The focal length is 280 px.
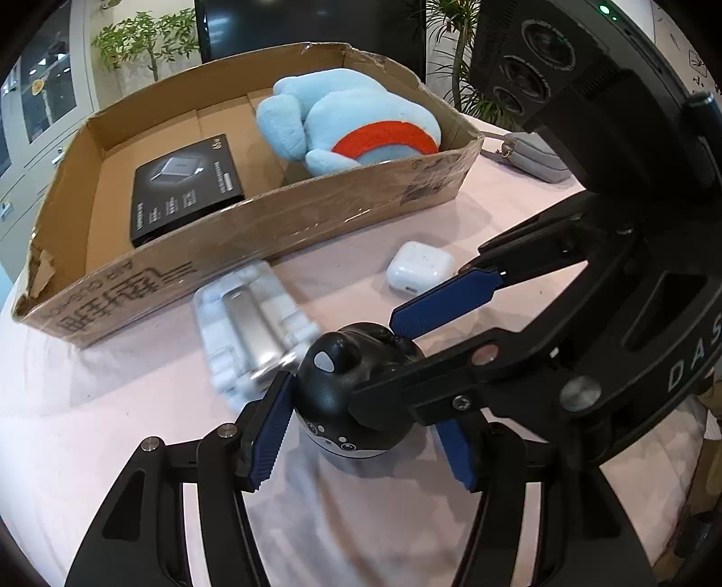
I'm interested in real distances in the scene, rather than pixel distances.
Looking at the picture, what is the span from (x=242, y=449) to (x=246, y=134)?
371 millimetres

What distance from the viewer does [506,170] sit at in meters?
0.370

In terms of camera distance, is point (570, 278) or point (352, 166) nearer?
point (352, 166)

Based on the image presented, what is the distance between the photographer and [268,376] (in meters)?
0.149

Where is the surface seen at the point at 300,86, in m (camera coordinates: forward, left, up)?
(0.218, 0.062, 0.218)

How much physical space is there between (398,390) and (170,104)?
51.9 cm

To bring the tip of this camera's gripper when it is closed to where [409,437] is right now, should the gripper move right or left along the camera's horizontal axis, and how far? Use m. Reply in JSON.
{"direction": "right", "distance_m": 0.026}

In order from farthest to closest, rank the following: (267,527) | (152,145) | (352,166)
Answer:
(152,145) → (352,166) → (267,527)

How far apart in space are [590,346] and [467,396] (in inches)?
1.39

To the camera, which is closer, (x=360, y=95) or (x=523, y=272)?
(x=523, y=272)

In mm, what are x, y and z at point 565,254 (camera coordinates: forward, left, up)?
(101, -93, 21)

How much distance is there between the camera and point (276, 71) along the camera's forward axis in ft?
1.126

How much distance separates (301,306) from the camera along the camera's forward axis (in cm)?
19.1

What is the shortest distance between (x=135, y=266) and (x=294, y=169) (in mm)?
207

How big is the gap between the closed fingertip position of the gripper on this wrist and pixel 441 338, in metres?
0.068

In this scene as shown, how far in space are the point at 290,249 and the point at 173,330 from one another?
0.115m

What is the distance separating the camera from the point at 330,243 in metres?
0.237

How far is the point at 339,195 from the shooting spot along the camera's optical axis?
0.596 feet

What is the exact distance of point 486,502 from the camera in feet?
0.166

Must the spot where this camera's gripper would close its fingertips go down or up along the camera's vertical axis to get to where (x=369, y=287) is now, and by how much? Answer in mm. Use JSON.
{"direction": "up", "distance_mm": 44}

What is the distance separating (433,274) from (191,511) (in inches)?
8.40

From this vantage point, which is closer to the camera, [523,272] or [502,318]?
[523,272]

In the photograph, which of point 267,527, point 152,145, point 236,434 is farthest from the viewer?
point 152,145

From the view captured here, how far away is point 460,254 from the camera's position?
0.225 metres

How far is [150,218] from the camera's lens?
6.82 inches

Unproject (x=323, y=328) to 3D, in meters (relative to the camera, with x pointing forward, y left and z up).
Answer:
(0.180, 0.024, -0.018)

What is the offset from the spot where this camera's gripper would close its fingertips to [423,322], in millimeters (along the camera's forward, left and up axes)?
(8, -32, 24)
